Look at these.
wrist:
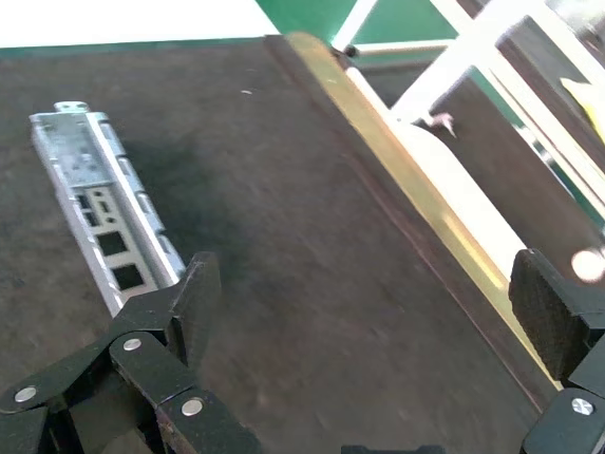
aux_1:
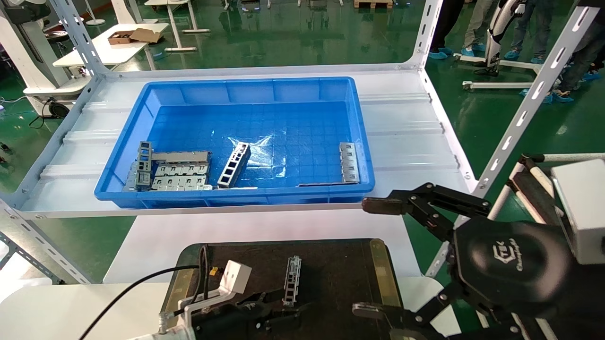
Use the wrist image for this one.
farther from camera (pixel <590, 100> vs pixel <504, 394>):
Pixel <590, 100>.
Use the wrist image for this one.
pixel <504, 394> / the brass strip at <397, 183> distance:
7.7 inches.
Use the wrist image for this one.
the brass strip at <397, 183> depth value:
15.9 inches.
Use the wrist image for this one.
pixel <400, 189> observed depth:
15.9 inches.
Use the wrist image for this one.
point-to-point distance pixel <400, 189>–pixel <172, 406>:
13.5 inches.
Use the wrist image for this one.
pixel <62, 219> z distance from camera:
10.1 inches.
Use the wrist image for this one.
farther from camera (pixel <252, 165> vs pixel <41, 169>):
Pixel <252, 165>.
